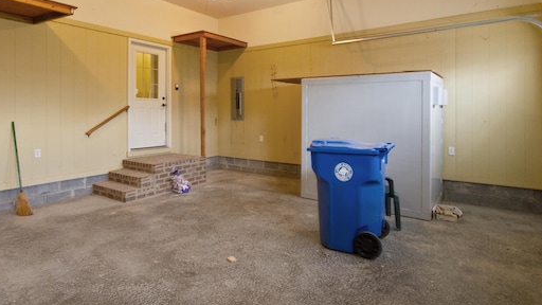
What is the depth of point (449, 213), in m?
4.20
